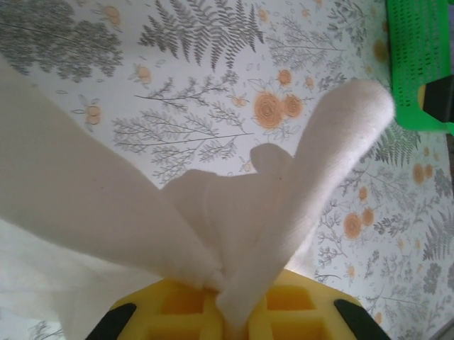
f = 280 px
tool-frame planar gripper move to the leaf-printed table cover at [181, 84]: Left 52 mm, then up 27 mm.
